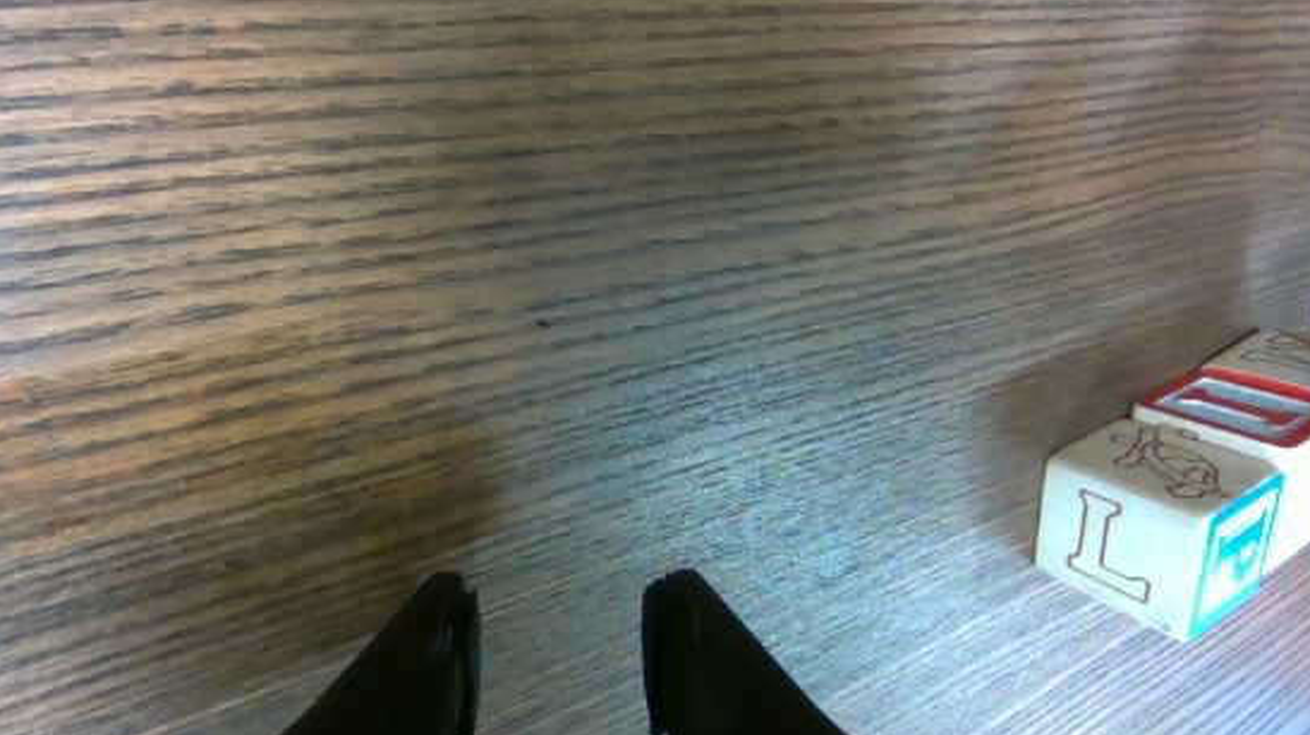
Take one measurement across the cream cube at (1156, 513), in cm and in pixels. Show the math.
Real span ≈ 3.9 cm
Opposite edges: (1124, 609), (1183, 437)
Span in pixels = √((1183 - 1124)² + (609 - 437)²) = 182 px
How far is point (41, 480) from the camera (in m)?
0.077
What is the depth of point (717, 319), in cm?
11.4
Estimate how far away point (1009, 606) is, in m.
0.176
